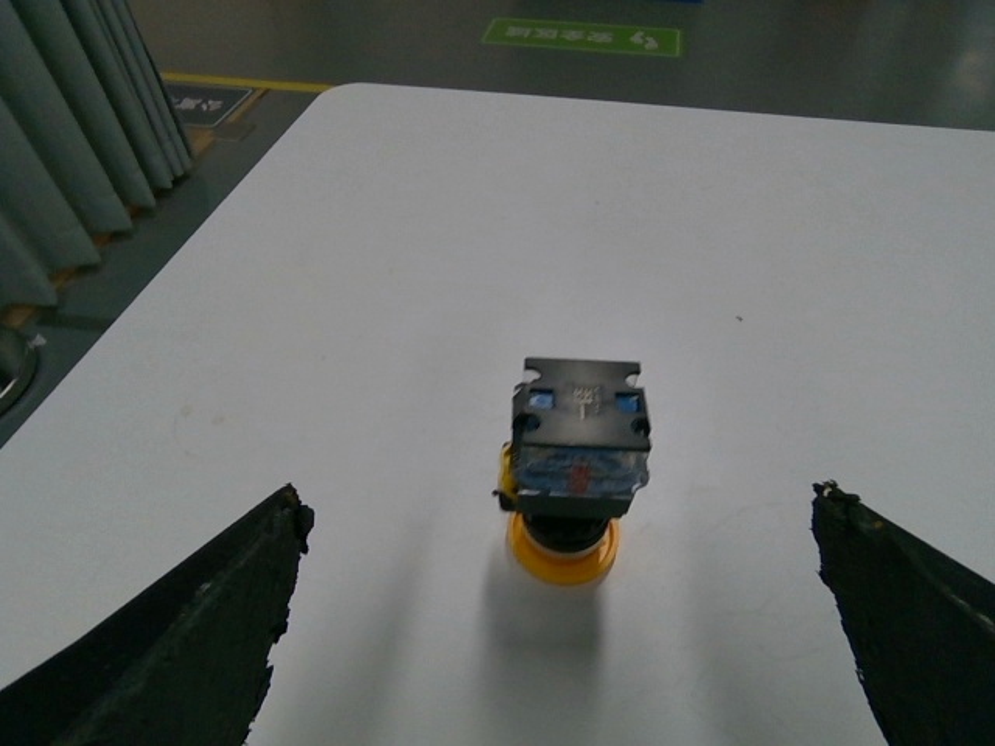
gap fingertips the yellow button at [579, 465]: 2 inches
